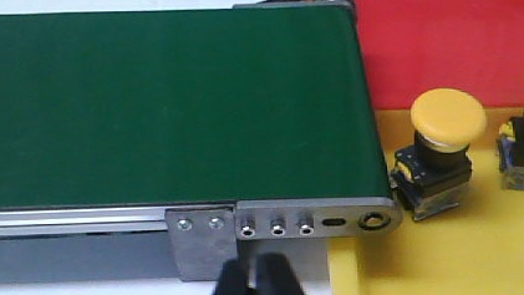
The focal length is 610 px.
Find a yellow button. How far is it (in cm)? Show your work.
Location: (448, 117)
Edges: (411, 118), (486, 118)
Size in the image = 486 − 411 = 75 px
True size ≈ 3.7 cm
Distance = focal length × true size / size in the image = 610 × 3.7 / 75 = 30.1 cm
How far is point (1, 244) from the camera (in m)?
0.359
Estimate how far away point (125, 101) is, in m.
0.337
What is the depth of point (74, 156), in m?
0.312
